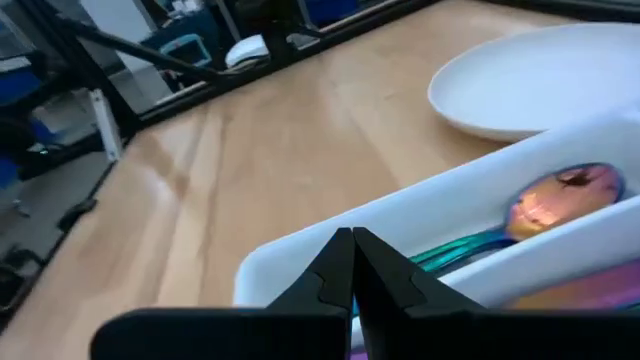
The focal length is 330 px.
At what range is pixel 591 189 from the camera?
18.3cm

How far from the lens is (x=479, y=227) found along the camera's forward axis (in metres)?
0.217

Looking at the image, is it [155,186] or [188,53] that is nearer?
[155,186]

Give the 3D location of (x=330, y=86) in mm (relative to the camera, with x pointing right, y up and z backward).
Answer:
(15, 154, -521)

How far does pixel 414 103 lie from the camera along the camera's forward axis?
1.266 ft

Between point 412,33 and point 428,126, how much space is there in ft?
1.042

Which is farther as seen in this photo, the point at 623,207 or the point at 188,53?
the point at 188,53

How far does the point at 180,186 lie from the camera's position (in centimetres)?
43.8

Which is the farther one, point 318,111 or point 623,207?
point 318,111

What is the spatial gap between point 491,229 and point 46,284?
464mm

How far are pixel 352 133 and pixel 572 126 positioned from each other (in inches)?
8.74

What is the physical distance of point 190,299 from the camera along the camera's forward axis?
10.70 inches

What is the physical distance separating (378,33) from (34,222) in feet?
2.276

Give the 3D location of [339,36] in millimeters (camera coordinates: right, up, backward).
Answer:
(38, 304, -672)

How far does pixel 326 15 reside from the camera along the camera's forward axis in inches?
128.28

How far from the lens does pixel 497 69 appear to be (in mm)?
358

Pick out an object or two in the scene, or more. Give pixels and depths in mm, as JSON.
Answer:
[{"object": "pink spoon", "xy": [565, 200], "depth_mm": 186}]

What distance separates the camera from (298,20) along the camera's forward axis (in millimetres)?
672
